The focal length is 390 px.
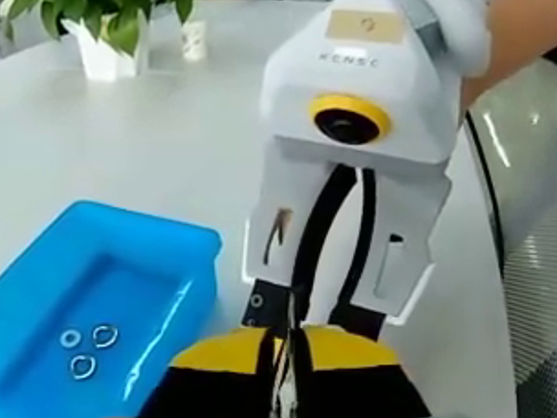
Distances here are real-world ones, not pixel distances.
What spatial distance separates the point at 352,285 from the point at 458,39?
0.332 ft

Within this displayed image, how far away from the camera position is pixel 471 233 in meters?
0.313

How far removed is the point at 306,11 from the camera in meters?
1.289

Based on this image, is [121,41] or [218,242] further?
[121,41]

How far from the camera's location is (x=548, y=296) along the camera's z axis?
0.764 ft

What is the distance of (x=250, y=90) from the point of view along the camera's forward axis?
0.585 m

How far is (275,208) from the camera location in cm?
17.2

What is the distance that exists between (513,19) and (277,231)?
7.18 inches

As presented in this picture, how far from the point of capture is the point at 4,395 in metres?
0.177

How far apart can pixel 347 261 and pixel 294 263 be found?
5.40 inches

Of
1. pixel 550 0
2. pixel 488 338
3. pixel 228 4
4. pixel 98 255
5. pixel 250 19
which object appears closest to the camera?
pixel 550 0

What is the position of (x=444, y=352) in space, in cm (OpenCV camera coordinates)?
(10.5, 9.5, 22.1)

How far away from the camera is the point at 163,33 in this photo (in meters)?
0.968

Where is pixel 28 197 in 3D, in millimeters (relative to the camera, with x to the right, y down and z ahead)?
(-264, -4, 349)

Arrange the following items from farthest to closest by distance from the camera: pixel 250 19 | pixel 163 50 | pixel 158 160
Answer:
pixel 250 19 → pixel 163 50 → pixel 158 160

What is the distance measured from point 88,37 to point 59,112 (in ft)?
0.561

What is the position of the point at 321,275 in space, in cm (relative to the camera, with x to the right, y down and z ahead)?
(3.1, 5.0, 28.2)

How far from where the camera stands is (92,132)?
469 mm

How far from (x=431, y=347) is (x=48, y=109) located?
62.0cm

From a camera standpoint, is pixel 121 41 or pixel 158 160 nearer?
pixel 158 160

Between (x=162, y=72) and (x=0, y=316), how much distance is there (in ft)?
1.931

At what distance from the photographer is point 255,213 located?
174mm

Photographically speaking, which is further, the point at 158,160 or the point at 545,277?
the point at 158,160
